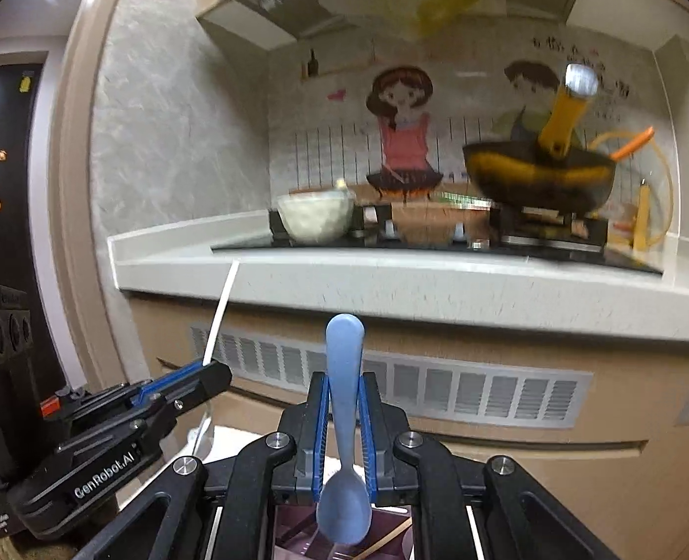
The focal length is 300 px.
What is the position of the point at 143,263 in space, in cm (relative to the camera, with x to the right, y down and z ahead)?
(-33.9, -3.4, 43.3)

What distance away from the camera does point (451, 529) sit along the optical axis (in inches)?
1.63

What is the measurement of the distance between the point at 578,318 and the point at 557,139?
22.5 cm

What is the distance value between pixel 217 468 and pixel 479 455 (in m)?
0.370

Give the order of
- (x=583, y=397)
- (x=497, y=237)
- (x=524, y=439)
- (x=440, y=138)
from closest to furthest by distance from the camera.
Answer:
1. (x=583, y=397)
2. (x=524, y=439)
3. (x=497, y=237)
4. (x=440, y=138)

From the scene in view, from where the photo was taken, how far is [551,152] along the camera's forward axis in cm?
30.3

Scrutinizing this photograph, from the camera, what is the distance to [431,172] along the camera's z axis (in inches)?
30.82

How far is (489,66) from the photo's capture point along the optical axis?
62.7 cm

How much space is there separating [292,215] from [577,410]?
1.463 feet

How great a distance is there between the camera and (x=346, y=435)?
0.354ft

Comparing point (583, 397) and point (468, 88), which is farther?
point (468, 88)

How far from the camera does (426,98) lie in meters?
0.727

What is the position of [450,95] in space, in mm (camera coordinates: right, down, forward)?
(293, -521, 699)

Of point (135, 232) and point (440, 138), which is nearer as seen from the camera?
point (135, 232)

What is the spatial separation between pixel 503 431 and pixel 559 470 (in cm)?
12.4

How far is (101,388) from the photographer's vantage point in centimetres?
45.7

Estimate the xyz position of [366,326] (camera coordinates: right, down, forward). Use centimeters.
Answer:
(2.4, 5.1, 33.1)

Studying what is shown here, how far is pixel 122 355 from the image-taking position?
0.506 metres

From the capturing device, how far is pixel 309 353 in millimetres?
371

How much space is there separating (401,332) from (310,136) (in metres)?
0.782

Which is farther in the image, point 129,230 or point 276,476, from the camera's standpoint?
point 129,230

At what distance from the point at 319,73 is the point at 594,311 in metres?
0.973

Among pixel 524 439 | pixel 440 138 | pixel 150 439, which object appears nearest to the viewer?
pixel 150 439
